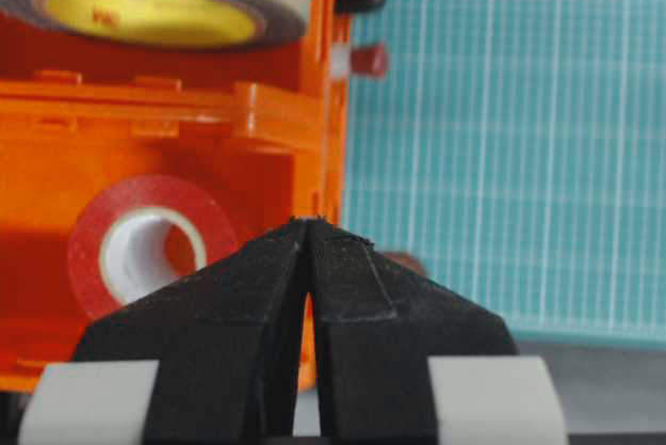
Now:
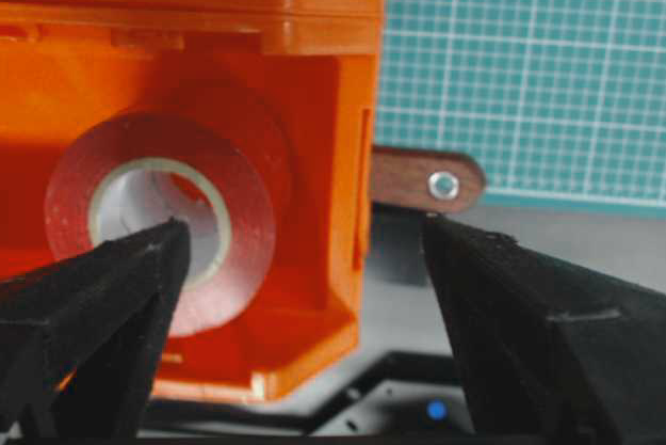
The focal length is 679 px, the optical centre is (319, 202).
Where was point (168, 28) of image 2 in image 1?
[169, 118]
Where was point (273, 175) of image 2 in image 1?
[241, 238]
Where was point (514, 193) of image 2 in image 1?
hidden
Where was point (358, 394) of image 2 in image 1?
out of view
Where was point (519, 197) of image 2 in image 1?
hidden
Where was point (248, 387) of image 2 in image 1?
hidden
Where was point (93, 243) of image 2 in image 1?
[100, 275]
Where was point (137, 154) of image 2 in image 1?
[140, 206]
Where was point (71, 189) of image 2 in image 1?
[89, 233]
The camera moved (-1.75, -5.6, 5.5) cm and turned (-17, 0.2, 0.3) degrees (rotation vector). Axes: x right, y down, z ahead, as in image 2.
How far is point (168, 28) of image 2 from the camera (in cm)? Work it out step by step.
In image 1: (169, 118)
Lens distortion: small
Without the rotation = (169, 118) rotated by (17, -0.2, -0.3) degrees = (152, -100)
Disparity in y = -100 − 28 = -128 px
Pixels from centre = -100 − 202 = -302 px
Depth = (focal length × move down − pixels from centre × move ahead) ÷ disparity = (679 × (-5.6) − (-302) × 5.5) ÷ (-128) = (-3802.4 − (-1661)) ÷ (-128) = -2141.4 ÷ (-128) = 16.7 cm
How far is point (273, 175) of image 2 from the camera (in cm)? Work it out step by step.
In image 1: (241, 238)
Lens distortion: small
Without the rotation = (241, 238) rotated by (17, -0.2, -0.3) degrees = (236, 34)
Disparity in y = 34 − 175 = -141 px
Pixels from centre = 34 − 202 = -168 px
Depth = (focal length × move down − pixels from centre × move ahead) ÷ disparity = (679 × (-5.6) − (-168) × 5.5) ÷ (-141) = (-3802.4 − (-924)) ÷ (-141) = -2878.4 ÷ (-141) = 20.4 cm
